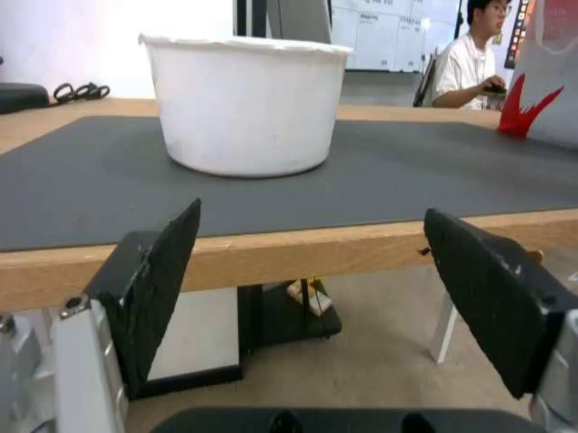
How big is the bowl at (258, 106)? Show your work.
Actual size ≈ 18.4 cm
Endpoints: (158, 105), (336, 108)
Size in pixels = √((336 - 158)² + (108 - 105)²) = 178 px
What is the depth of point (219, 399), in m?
1.031
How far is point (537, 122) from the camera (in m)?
0.528
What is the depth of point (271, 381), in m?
1.092
